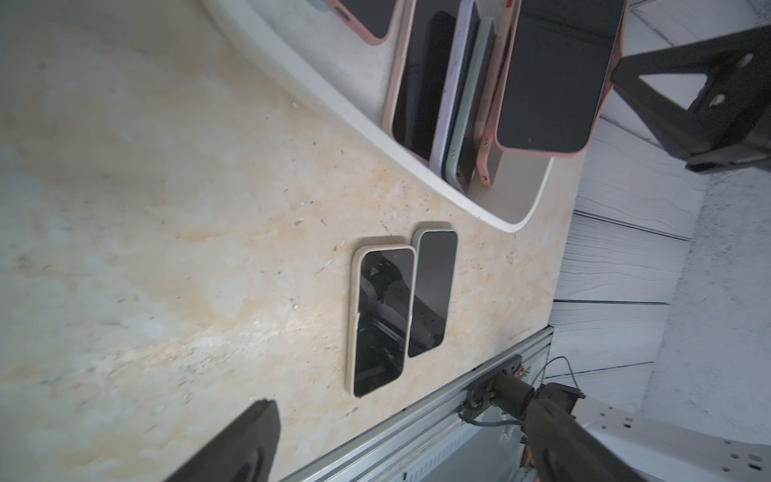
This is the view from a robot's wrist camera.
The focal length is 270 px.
Input: Fingertips: closer than 0.57 metres to the pink phone at (368, 15)?
Output: yes
Input: Say whether the white-edged phone at (384, 270) is less than 0.3 metres from the pincer tips.
Output: yes
Input: How far in front of the end effector tip, along its axis, is the pink-cased phone at (343, 17)? Answer in m. A rough figure will do.
Output: 0.17 metres
Input: I'm the arm. In my wrist camera, how far is the pink-cased phone at (343, 17) above or below where I'm pointing? Answer in m. A rough figure will do.
Output: up by 0.14 metres
Input: Which direction, left or right, aligns the end effector with the pink-cased phone at (343, 17)?
Output: left
